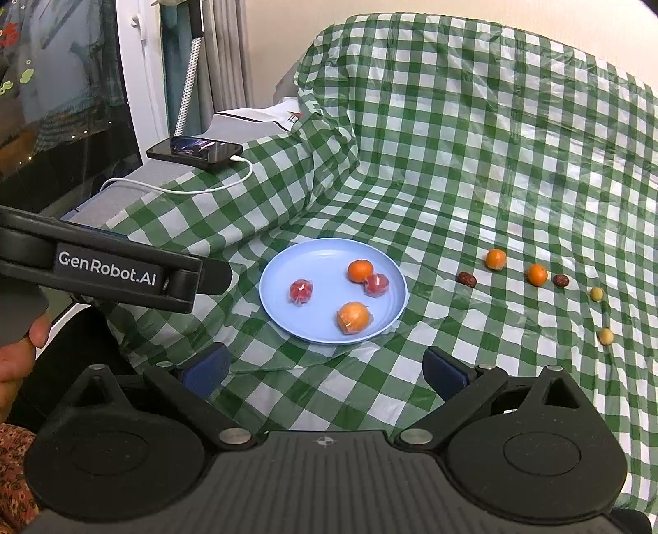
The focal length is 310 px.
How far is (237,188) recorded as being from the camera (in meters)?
0.429

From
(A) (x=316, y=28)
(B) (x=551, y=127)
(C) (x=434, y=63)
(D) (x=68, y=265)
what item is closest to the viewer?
(D) (x=68, y=265)

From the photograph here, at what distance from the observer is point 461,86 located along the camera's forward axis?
52.8cm

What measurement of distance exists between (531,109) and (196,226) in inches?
26.80

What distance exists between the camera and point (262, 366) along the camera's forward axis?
326 millimetres

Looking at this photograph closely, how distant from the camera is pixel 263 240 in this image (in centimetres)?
49.1

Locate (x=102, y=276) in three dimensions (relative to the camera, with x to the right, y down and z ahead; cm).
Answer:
(-7.1, 0.1, 7.8)

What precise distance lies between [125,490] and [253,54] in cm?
121.5

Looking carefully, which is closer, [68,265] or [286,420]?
[68,265]

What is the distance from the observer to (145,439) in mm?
49

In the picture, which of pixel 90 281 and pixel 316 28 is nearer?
pixel 90 281

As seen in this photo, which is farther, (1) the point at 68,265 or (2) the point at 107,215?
(2) the point at 107,215

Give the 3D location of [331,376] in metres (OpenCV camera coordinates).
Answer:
(0.004, 0.115, 0.333)

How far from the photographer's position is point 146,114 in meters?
0.873

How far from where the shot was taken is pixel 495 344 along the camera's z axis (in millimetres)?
358

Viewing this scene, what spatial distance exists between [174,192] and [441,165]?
531mm

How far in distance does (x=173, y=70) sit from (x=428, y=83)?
76.4cm

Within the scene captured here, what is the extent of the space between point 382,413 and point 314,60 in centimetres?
77.9

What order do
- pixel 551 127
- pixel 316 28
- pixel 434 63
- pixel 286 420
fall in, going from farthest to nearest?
pixel 316 28 → pixel 434 63 → pixel 551 127 → pixel 286 420

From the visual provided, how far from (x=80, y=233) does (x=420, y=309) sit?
0.396 m

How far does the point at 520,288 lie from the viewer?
16.98 inches

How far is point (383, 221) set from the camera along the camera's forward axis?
1.865 feet

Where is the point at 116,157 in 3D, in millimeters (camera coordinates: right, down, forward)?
(-1095, -604, 1241)
